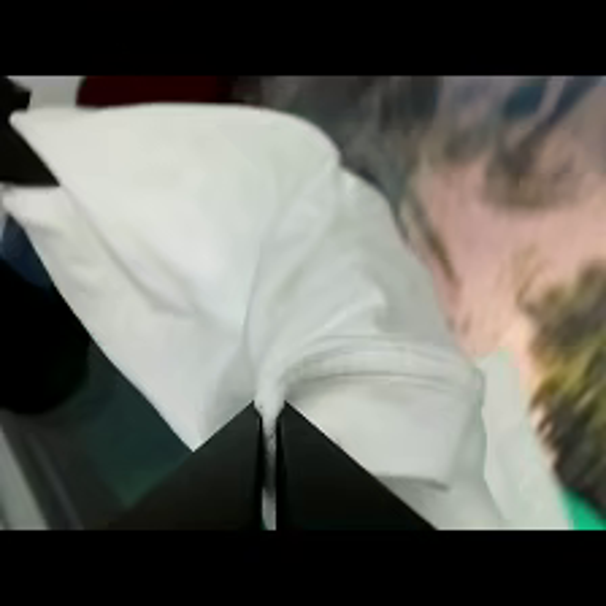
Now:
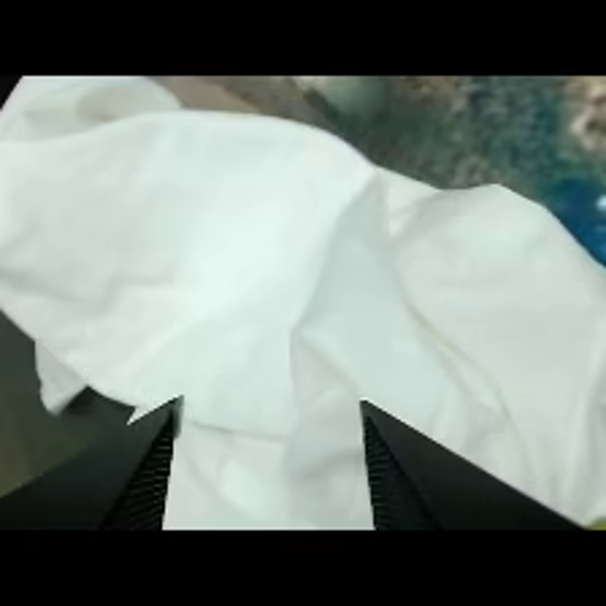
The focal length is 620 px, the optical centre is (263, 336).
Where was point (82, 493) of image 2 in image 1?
on the gripper
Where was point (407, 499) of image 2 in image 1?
on the gripper
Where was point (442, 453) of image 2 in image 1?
on the gripper
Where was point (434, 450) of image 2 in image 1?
on the gripper
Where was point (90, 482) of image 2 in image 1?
on the gripper
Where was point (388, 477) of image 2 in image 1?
on the gripper
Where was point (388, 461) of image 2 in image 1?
on the gripper
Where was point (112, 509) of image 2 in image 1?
on the gripper
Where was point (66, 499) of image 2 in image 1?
on the gripper
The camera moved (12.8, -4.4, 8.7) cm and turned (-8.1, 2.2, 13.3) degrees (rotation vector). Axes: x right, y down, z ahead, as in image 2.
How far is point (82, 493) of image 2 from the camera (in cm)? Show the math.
In image 1: it moves with the camera, so can't triangulate
Depth: about 13.7 cm
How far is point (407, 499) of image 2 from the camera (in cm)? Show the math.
In image 1: it moves with the camera, so can't triangulate
Depth: about 15.3 cm
